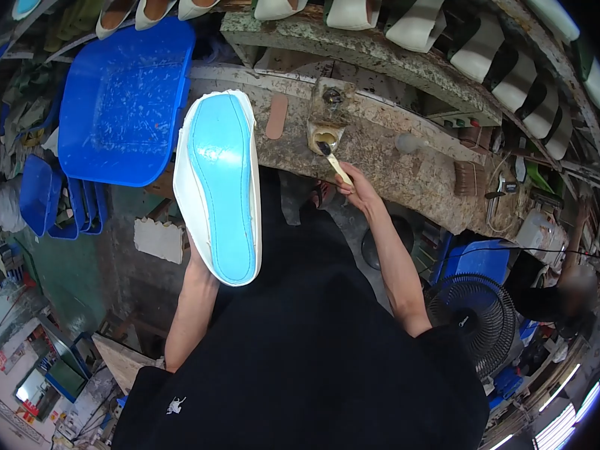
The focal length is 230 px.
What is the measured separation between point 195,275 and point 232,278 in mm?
72

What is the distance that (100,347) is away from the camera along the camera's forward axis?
1.056 m

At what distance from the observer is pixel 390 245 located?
48.8cm

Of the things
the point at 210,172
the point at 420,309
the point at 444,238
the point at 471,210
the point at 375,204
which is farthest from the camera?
the point at 444,238

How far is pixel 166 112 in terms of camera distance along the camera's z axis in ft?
1.963

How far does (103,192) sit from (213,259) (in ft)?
6.034

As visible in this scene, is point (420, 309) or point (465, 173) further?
point (465, 173)

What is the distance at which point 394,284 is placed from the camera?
45.1cm

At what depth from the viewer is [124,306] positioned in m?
1.762

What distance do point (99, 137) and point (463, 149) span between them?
54.75 inches

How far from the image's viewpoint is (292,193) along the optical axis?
1.384 m

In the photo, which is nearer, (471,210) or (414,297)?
(414,297)

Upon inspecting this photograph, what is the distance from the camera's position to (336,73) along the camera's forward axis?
1.874ft

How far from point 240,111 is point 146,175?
45.5 centimetres

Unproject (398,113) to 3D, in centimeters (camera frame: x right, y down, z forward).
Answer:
(31.8, -35.1, 62.4)

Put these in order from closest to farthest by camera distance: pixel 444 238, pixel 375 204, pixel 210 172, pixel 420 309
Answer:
pixel 210 172 < pixel 420 309 < pixel 375 204 < pixel 444 238

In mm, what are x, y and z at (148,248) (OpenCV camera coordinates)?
(-811, 127, 1050)

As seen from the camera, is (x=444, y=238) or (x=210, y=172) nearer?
(x=210, y=172)

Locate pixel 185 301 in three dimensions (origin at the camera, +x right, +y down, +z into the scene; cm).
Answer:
(-17.4, 11.8, 31.0)

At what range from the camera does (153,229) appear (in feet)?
3.393

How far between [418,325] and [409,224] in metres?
1.297

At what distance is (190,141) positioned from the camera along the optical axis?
243mm

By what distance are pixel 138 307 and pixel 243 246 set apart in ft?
6.620
